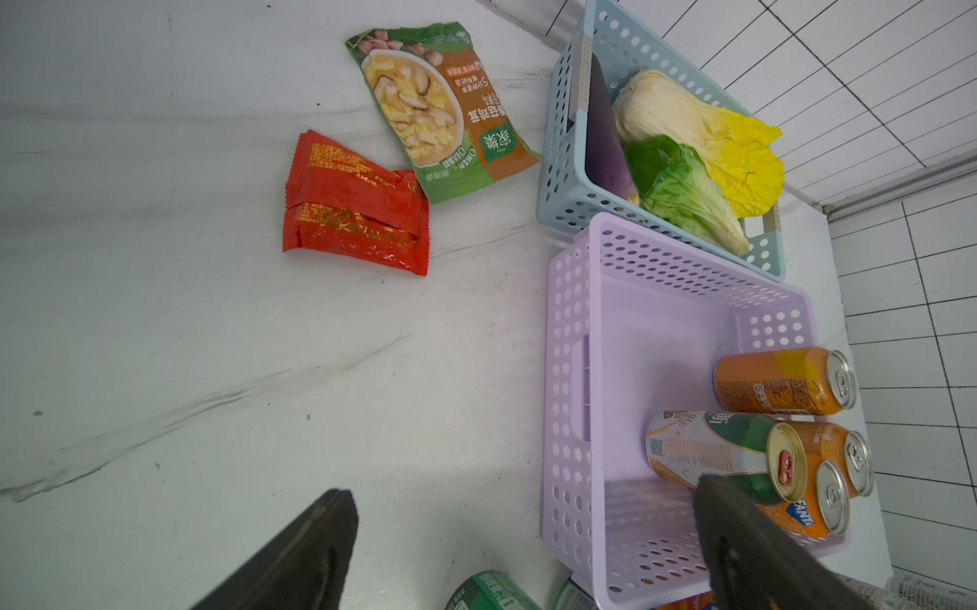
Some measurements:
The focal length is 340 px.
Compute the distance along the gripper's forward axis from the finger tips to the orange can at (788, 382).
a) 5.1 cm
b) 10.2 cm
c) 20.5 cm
c
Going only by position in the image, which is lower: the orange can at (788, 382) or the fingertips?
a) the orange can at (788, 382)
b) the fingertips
b
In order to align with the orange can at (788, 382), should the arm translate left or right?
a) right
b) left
a
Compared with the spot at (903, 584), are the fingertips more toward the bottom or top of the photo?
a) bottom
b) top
b
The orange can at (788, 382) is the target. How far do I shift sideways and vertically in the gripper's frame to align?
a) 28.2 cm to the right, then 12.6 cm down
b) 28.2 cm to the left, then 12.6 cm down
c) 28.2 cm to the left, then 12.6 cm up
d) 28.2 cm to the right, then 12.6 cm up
a
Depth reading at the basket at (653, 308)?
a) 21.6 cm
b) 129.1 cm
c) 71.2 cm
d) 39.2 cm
d
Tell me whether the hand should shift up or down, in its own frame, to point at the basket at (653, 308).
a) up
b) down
b
